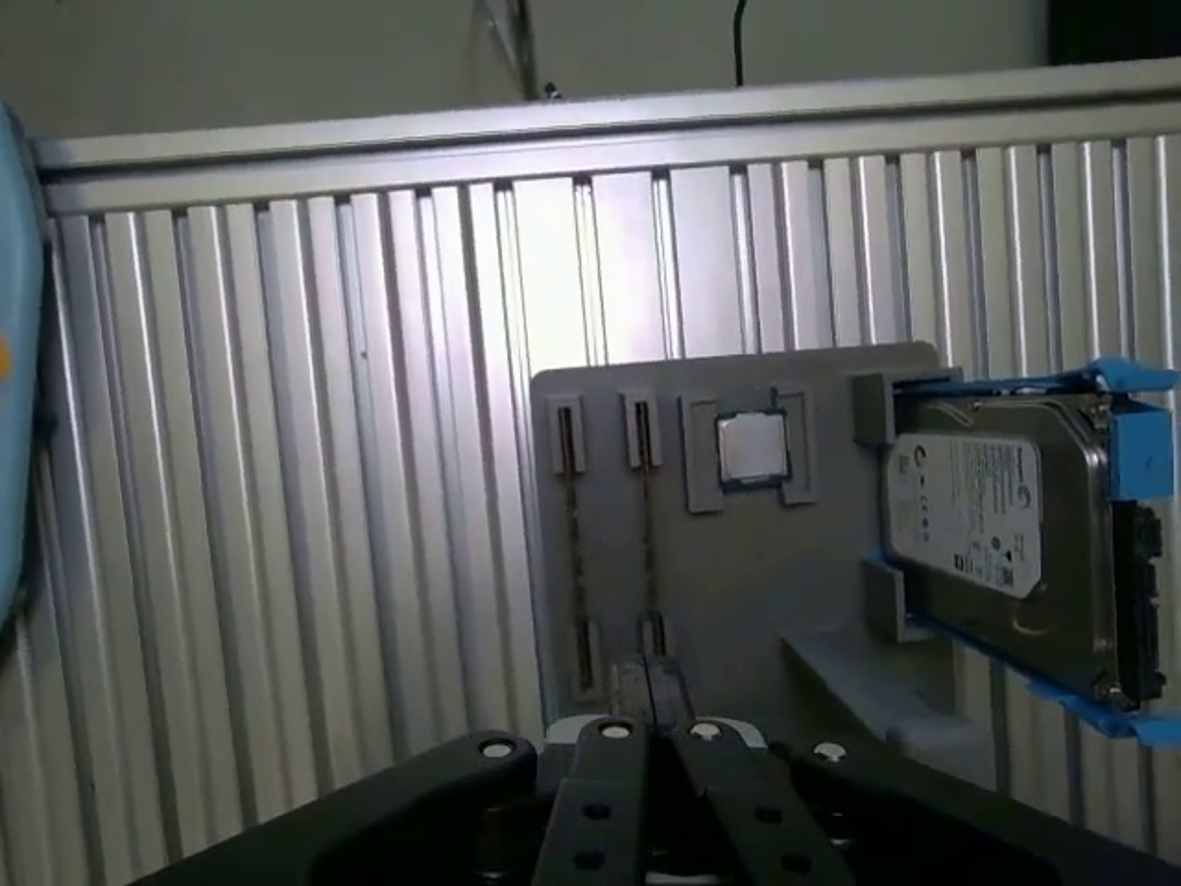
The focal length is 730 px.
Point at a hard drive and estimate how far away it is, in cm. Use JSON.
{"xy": [1023, 554], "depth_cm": 25.9}
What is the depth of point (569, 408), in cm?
34.0
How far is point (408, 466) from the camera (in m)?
0.366
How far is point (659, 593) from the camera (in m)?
0.364
